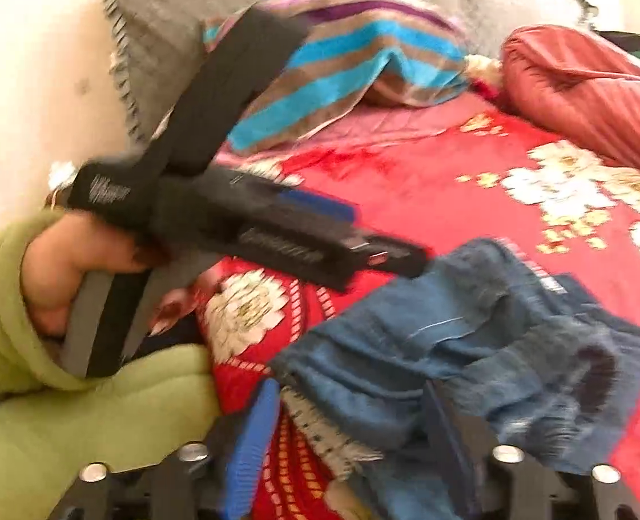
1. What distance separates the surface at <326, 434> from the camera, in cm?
Approximately 17.1 cm
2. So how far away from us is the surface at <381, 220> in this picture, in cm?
Approximately 39.1 cm
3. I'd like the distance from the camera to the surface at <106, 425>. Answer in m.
Approximately 0.194 m
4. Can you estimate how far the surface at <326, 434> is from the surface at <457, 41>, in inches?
Approximately 34.4 in
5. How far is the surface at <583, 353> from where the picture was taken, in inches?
Approximately 5.6 in
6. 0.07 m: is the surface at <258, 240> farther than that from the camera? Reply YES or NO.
YES
